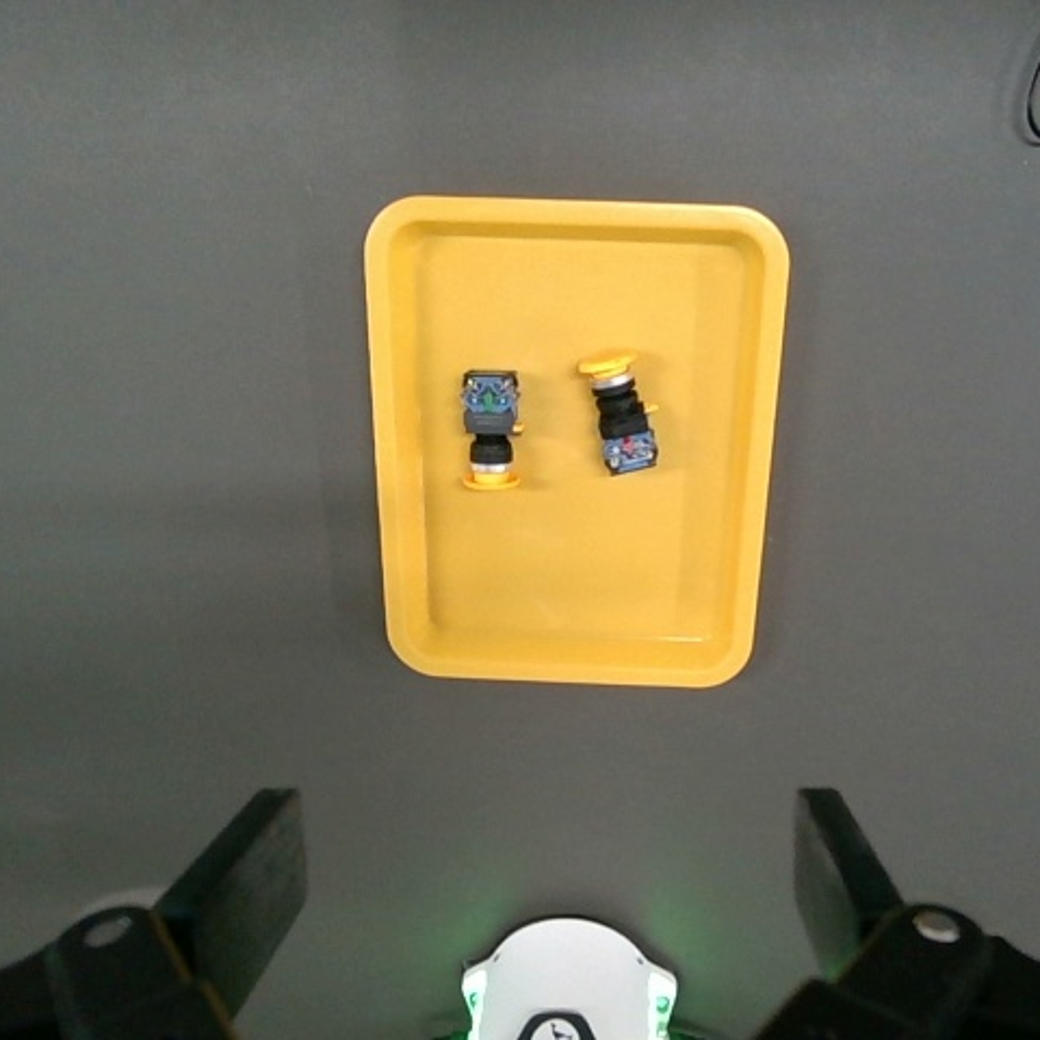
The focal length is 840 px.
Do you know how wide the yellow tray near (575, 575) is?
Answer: It's about 26.5 cm across.
